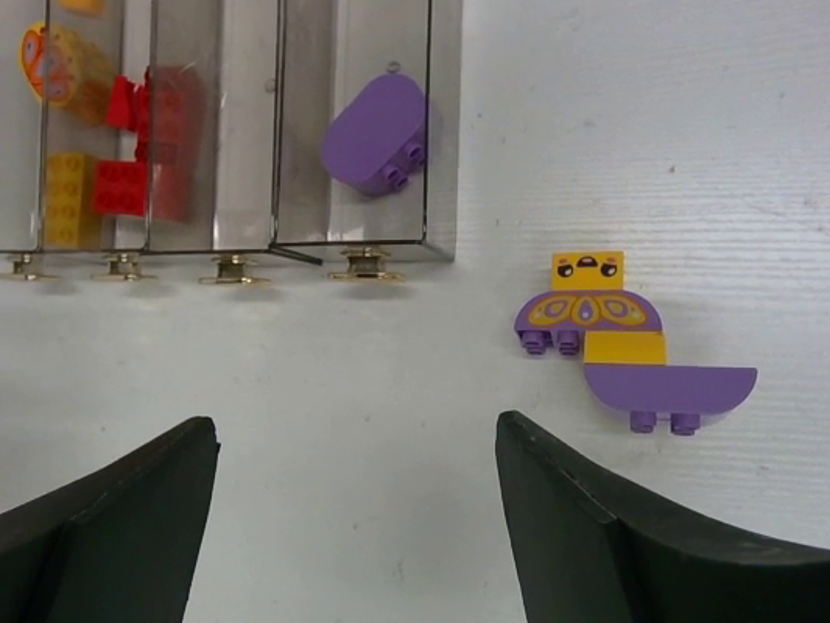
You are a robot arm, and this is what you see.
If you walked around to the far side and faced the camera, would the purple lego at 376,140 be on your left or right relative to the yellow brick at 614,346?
Right.
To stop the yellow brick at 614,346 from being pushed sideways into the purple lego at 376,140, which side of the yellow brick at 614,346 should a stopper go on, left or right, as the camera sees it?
Left.
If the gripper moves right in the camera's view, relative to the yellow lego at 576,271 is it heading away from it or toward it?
Toward it.
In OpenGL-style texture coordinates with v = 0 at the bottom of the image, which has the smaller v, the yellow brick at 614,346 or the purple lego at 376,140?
The yellow brick.
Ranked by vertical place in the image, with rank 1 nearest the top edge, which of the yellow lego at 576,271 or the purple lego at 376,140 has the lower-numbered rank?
The purple lego.
